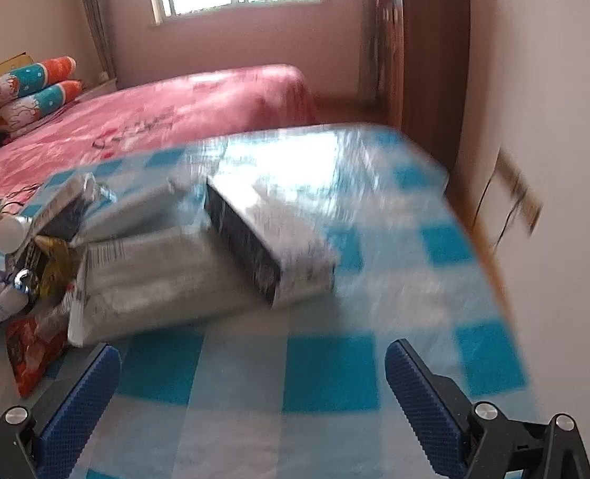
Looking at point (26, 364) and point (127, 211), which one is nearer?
point (26, 364)

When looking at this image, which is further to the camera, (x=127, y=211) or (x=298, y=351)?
(x=127, y=211)

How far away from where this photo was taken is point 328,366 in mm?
192

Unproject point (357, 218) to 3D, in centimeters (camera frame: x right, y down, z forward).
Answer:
(6.0, -2.0, 30.6)

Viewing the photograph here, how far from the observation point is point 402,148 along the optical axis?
42.2cm

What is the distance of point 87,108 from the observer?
4.924 ft

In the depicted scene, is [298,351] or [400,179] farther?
[400,179]

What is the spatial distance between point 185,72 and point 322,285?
9.377ft

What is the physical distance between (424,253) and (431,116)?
4.481ft

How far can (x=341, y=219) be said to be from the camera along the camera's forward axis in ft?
1.012

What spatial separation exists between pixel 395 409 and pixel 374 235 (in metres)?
0.159

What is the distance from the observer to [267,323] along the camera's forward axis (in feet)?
0.726

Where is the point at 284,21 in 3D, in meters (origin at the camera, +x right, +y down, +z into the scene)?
(-0.028, -1.698, 2.119)

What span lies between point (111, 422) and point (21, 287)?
13.8cm

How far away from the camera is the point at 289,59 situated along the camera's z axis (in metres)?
2.313

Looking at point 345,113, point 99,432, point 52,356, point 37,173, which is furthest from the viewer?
point 345,113

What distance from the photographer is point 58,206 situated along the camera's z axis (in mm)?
270

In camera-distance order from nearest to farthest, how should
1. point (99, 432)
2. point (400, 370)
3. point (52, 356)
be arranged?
point (400, 370), point (99, 432), point (52, 356)

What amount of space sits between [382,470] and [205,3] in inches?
119.64

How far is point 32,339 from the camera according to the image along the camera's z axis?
183 mm

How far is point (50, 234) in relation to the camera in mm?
248

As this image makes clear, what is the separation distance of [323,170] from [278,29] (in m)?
2.374

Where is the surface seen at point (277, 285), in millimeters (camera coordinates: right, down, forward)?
(-11, 29, 205)
